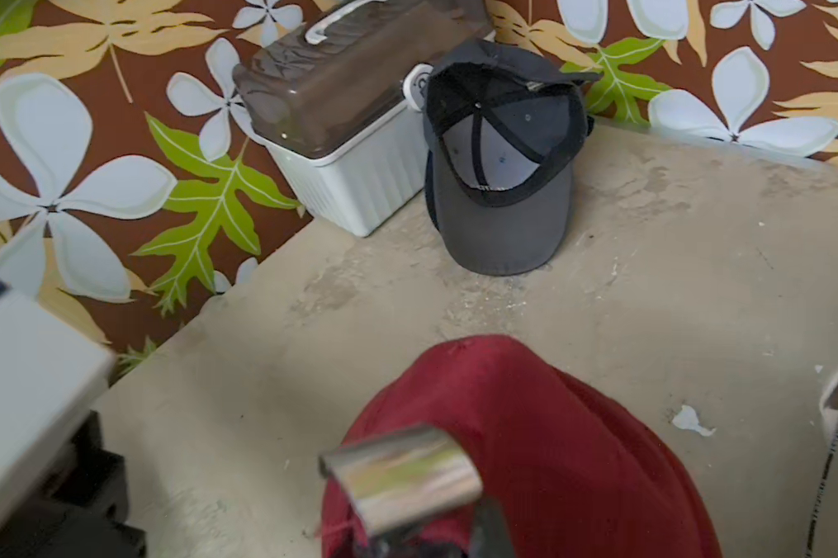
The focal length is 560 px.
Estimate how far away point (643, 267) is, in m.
0.572
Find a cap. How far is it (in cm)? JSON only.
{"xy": [506, 110], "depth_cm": 70.8}
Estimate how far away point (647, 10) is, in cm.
68.0
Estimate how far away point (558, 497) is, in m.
0.113
